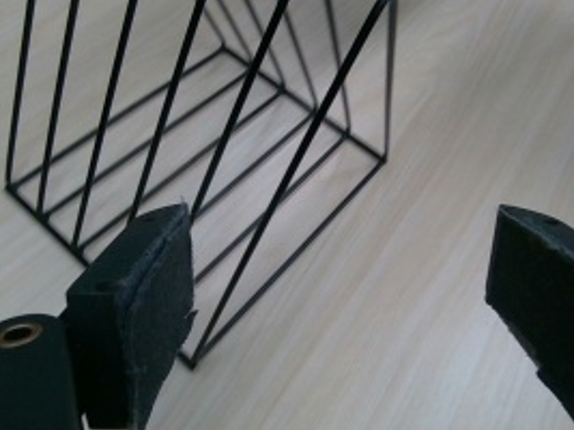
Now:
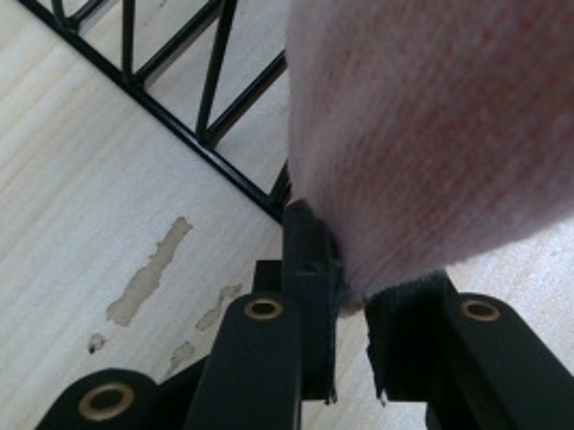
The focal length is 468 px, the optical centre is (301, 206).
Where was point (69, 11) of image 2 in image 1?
[46, 207]
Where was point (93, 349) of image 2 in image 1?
hidden
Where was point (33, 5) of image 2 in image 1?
[23, 203]
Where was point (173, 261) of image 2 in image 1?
hidden
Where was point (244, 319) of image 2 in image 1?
on the gripper
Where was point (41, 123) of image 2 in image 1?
[15, 271]
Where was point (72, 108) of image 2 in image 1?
[36, 263]
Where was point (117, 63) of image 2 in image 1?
[68, 238]
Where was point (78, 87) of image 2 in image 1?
[42, 251]
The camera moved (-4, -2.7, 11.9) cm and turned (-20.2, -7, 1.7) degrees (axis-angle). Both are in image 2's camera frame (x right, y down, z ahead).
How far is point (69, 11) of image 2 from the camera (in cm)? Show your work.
Match in image 1: (46, 207)
Lens distortion: small
Without the rotation = (46, 207) rotated by (20.2, 7, -1.7) degrees = (101, 47)
Disparity in y = 47 − 11 = 36 px
Pixels from centre = 47 − 206 = -159 px
Depth = (focal length × move down − pixels from centre × move ahead) ÷ disparity = (468 × (-2.7) − (-159) × 11.9) ÷ 36 = (-1263.6 − (-1892.1)) ÷ 36 = 628.5 ÷ 36 = 17.5 cm
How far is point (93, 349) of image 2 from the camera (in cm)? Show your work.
Match in image 1: hidden, so can't triangulate
Depth ≈ 14.5 cm
